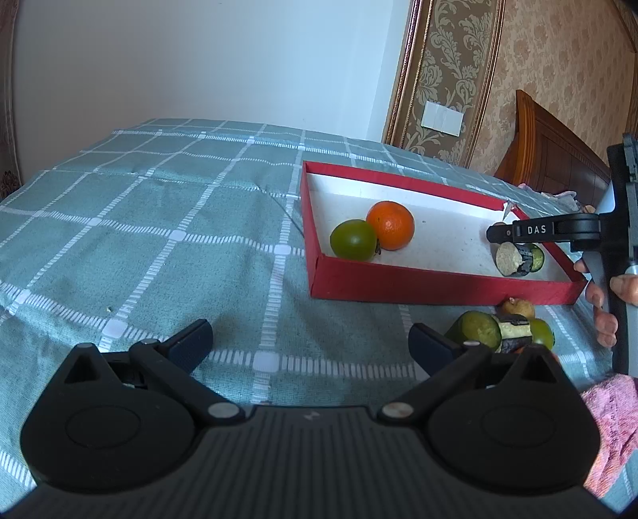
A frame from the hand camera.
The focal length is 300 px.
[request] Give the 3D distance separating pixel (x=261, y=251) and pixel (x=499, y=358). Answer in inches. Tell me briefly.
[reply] About 7.1 in, straight-line.
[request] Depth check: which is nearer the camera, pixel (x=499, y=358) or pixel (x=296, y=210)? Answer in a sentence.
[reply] It looks like pixel (x=499, y=358) is nearer.
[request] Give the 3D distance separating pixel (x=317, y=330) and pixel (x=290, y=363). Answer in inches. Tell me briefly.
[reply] Roughly 1.2 in in a straight line.
